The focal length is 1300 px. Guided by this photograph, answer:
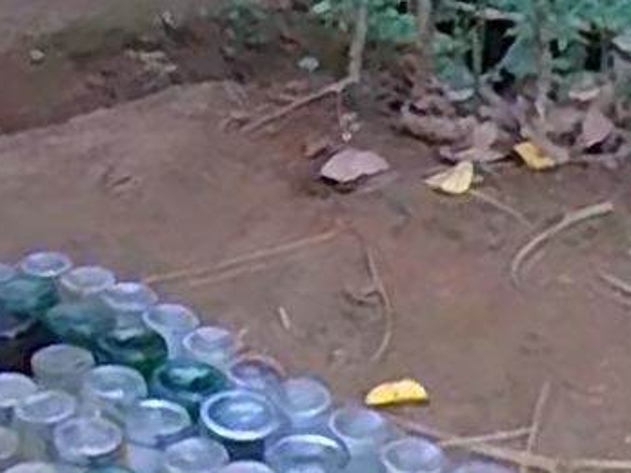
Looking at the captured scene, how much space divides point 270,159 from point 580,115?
2.659ft

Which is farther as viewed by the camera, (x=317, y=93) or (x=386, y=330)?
(x=317, y=93)

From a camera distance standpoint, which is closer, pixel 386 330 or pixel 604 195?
pixel 386 330

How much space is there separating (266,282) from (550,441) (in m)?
0.505

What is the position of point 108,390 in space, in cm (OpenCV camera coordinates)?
(-18.8, 13.9, 117.6)

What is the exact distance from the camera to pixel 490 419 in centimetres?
149.9

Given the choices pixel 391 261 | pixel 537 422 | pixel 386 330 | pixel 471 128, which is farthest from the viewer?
pixel 471 128

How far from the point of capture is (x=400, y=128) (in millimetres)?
2348

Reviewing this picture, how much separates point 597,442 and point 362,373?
277 mm

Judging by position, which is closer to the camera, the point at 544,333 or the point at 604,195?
the point at 544,333

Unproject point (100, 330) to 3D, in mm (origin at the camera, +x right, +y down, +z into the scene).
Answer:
(-212, 93, 1279)

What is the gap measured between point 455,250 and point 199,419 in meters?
0.841

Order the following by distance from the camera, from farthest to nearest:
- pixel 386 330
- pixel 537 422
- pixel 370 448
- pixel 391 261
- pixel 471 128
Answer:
pixel 471 128, pixel 391 261, pixel 386 330, pixel 537 422, pixel 370 448

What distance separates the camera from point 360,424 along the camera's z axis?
1158 mm

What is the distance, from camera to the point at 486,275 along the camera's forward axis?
1.828 meters

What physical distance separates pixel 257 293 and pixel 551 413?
0.458 meters

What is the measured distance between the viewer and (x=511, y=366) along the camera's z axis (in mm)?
1602

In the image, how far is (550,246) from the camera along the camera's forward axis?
6.202ft

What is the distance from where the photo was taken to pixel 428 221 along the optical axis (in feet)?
6.601

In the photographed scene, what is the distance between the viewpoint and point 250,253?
1.878 metres

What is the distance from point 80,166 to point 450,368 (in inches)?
32.39

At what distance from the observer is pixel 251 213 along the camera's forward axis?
78.76 inches

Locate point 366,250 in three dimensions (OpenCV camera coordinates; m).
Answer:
(0.071, 0.018, 1.893)
